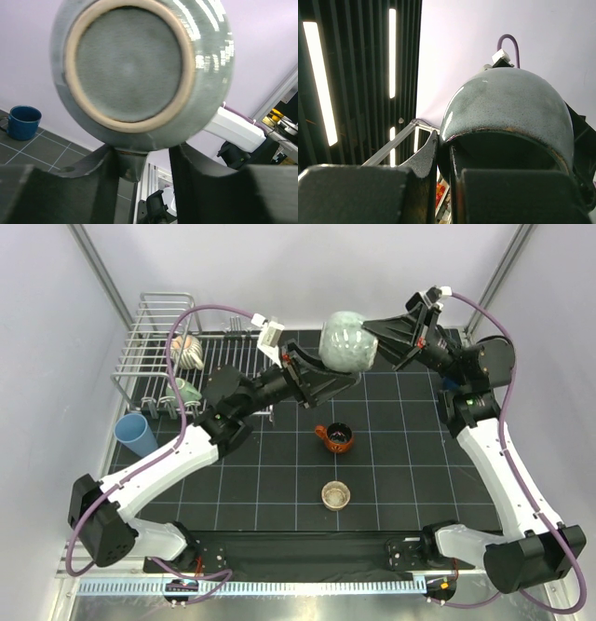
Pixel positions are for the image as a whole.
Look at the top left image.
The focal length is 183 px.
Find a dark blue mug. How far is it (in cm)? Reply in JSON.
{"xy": [21, 122], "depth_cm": 57.1}
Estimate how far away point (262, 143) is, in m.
0.39
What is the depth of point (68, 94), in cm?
8.5
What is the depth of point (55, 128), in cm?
73.3
